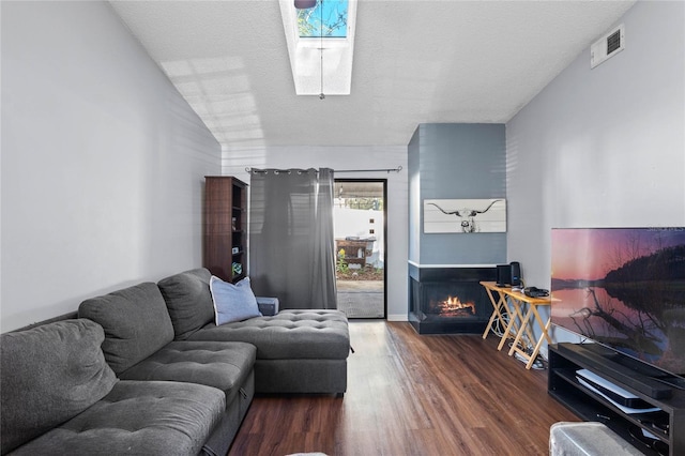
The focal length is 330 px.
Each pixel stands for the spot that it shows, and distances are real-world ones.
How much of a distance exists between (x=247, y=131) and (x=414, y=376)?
11.0 ft

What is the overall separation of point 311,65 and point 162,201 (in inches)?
75.0

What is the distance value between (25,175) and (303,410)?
6.87 feet

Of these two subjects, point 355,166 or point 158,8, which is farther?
point 355,166

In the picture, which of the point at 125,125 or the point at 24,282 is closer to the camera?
the point at 24,282

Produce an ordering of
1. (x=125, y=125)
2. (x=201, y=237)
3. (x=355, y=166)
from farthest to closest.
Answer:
(x=355, y=166) > (x=201, y=237) > (x=125, y=125)

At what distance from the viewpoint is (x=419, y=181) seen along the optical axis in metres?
4.02

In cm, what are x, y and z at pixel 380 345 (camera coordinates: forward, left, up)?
(359, -42, -129)

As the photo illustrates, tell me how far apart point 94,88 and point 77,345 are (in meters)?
1.57

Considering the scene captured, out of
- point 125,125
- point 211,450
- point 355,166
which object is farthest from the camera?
point 355,166

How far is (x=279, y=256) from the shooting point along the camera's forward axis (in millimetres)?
4082

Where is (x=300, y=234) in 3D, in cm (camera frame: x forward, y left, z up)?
(410, 53, -9)

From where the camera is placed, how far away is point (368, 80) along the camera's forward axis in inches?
122

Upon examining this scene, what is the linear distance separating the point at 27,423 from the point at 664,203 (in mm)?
3291

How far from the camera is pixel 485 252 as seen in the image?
13.1 feet

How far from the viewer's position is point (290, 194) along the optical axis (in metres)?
4.13

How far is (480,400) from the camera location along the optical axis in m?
2.38

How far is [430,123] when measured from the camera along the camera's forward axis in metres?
3.98

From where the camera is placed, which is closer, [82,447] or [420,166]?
[82,447]

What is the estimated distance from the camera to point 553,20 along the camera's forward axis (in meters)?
2.38

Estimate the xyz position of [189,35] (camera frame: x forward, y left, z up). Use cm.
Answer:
(250, 117, 147)

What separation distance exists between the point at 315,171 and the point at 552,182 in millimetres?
2578

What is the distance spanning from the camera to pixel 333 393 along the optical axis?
2.49 meters
